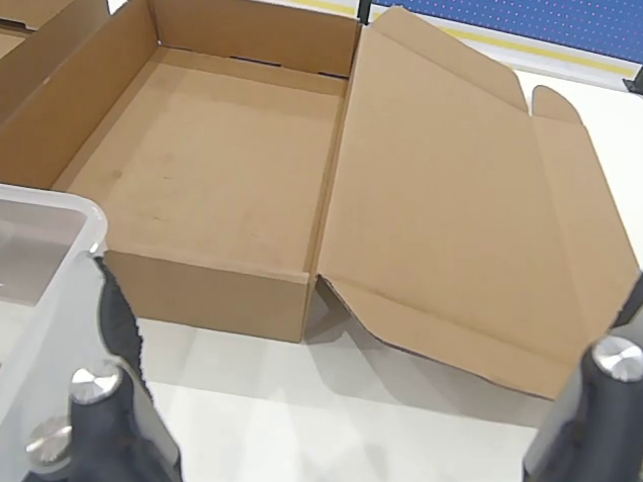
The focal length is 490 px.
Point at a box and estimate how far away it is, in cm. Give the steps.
Pixel: (255, 152)
Edges: (12, 111), (625, 232)
Apparent size = √((625 - 12)² + (232 - 111)²) = 625 px
True size ≈ 48.7 cm
Distance = focal length × true size / apparent size = 490 × 48.7 / 625 = 38.2 cm
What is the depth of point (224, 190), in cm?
38.1
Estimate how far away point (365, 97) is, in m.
0.385
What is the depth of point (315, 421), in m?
0.277
